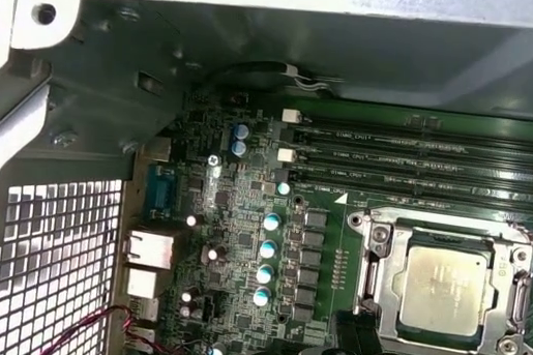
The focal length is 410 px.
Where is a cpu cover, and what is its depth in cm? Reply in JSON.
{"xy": [388, 269], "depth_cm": 20.9}
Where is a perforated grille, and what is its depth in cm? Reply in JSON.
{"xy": [45, 285], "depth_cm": 15.1}
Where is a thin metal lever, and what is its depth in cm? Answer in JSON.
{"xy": [522, 298], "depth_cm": 20.0}
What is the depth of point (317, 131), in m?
0.22
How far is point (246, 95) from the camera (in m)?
0.23
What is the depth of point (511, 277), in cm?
20.0
